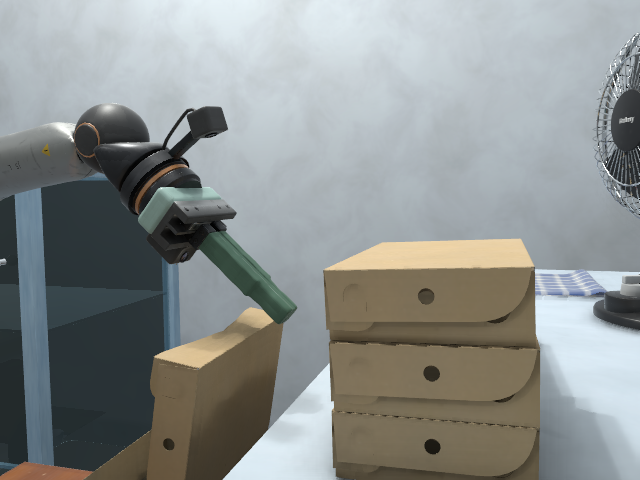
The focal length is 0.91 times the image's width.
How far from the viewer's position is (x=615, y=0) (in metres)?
1.61

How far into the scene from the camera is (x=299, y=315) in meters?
1.95

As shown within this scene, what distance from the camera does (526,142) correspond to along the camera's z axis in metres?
1.71

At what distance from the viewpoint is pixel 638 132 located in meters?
0.73

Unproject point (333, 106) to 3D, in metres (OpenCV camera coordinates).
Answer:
(0.043, -0.424, 1.855)

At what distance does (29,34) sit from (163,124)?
25.36 inches

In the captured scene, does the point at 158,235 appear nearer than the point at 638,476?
No

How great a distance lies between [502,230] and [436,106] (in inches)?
16.64

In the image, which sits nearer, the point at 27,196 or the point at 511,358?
the point at 511,358

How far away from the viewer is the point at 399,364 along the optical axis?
340 millimetres

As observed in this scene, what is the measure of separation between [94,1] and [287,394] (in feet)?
5.02

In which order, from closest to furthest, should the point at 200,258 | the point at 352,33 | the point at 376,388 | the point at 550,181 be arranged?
the point at 376,388
the point at 550,181
the point at 352,33
the point at 200,258

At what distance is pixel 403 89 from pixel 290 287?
0.73m

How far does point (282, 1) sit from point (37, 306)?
1245mm

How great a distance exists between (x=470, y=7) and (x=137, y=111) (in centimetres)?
115.6

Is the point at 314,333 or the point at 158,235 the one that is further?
the point at 314,333

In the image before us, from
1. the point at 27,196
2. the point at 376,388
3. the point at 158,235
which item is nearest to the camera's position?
the point at 376,388

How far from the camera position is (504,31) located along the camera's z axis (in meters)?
1.70

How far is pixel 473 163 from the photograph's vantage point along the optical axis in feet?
5.75

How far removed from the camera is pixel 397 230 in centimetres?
183.2

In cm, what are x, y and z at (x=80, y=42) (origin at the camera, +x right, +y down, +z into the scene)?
(-85.7, -70.6, 208.9)

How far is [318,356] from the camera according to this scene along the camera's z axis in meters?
1.94

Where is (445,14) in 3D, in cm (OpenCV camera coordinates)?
(37.4, -67.1, 173.9)
